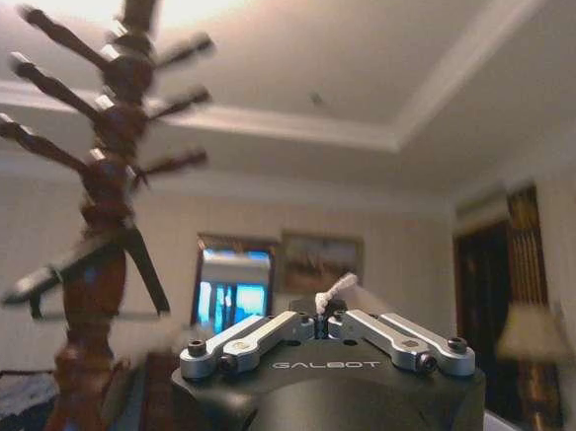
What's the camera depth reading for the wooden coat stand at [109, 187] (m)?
0.58 metres

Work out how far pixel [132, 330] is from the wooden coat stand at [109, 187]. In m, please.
3.14 metres

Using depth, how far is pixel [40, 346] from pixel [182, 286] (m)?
1.23 metres

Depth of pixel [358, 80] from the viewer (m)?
2.38 metres

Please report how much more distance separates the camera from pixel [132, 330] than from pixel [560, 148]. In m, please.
0.67 metres

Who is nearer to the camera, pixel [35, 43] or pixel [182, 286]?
pixel [35, 43]

